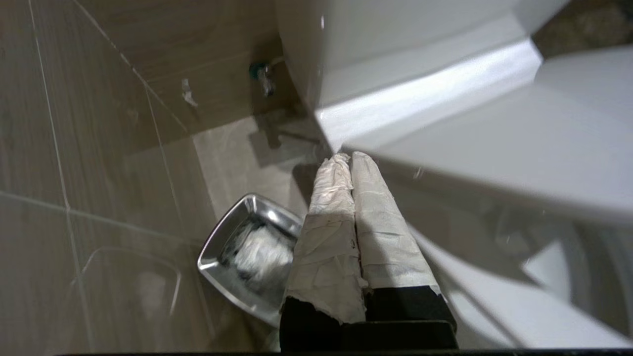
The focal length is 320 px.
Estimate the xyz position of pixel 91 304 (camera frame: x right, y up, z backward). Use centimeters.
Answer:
(-18.2, -9.8, -25.5)

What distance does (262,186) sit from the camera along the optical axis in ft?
2.87

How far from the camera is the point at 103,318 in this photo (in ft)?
0.87

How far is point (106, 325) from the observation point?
0.865 feet

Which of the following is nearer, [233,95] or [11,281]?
[11,281]

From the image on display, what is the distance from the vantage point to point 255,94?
81.8cm

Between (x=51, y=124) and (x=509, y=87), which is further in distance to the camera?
(x=509, y=87)

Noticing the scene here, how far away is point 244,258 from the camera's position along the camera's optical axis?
65.0cm

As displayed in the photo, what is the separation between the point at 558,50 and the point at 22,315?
1310 millimetres

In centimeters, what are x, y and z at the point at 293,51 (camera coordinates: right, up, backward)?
(-3.2, 18.7, -44.8)

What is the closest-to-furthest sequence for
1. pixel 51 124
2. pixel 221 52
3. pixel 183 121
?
1. pixel 51 124
2. pixel 221 52
3. pixel 183 121

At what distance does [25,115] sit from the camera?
25.8 centimetres

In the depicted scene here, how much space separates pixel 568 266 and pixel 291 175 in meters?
0.63

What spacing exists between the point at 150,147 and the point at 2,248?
386mm

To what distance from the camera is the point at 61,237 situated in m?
0.25

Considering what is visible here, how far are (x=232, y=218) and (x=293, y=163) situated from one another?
0.33 meters

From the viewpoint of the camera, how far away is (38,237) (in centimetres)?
22.5

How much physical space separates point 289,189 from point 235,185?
14.9cm

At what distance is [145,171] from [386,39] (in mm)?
397

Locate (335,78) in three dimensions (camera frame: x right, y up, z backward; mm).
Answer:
(25, 139, -422)

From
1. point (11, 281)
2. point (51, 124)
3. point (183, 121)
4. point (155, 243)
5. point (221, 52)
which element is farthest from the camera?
point (183, 121)

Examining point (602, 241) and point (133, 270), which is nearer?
point (133, 270)

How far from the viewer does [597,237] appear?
1.655 feet
